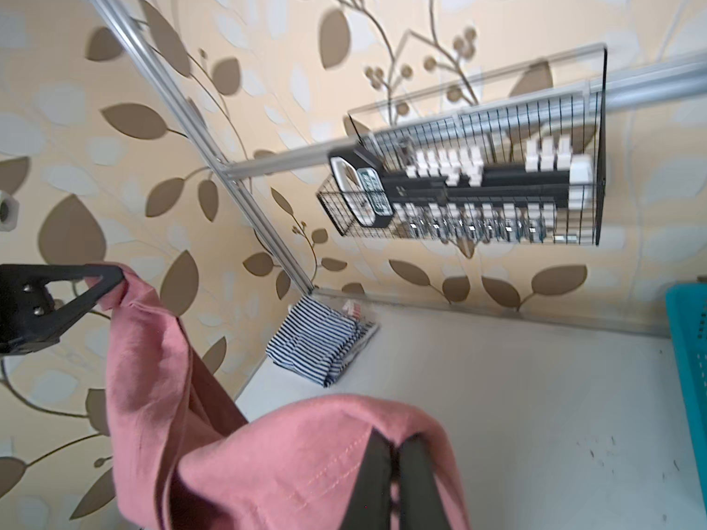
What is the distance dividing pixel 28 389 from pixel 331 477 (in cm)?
81.2

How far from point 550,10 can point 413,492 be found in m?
0.466

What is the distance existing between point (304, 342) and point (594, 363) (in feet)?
2.021

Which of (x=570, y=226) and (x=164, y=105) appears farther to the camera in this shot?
(x=164, y=105)

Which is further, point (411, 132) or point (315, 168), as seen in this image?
point (315, 168)

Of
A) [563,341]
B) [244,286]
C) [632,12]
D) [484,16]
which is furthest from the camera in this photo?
[244,286]

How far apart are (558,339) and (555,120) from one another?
38.4cm

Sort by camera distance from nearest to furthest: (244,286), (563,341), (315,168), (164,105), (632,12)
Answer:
(632,12) → (563,341) → (315,168) → (164,105) → (244,286)

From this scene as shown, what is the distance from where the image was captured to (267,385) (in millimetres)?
852

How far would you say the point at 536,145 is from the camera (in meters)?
0.292

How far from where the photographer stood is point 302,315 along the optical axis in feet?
2.806

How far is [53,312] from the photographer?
0.345 metres

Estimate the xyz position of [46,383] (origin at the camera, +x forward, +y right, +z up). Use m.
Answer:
(0.674, -0.574, -0.209)

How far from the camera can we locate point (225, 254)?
92.2cm

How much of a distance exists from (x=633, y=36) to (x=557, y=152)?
0.553ft

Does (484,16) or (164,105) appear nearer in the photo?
(484,16)

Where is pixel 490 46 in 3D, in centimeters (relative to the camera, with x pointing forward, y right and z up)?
(38.2, 17.9, 26.7)

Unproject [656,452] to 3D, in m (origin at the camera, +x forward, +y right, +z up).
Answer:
(0.385, 0.420, -0.245)

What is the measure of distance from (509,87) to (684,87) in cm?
18.6

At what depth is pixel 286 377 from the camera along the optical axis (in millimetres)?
842

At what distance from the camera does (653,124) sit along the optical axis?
1.106 ft

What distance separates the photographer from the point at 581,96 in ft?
1.147

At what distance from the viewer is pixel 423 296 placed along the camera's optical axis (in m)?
0.801
